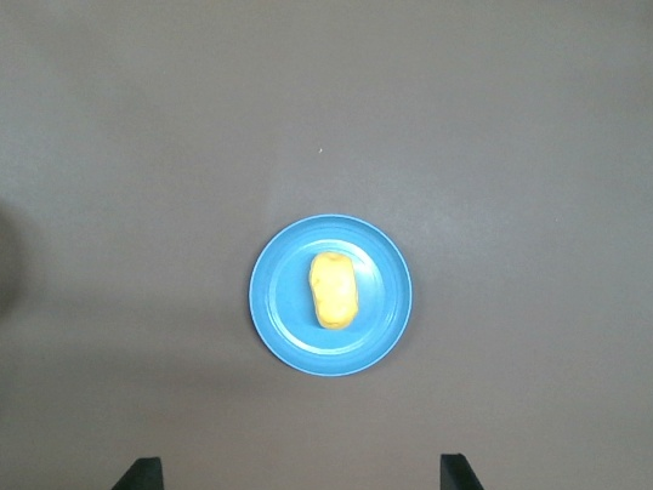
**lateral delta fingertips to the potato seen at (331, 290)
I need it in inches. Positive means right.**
0.5

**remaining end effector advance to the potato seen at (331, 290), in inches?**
15.0

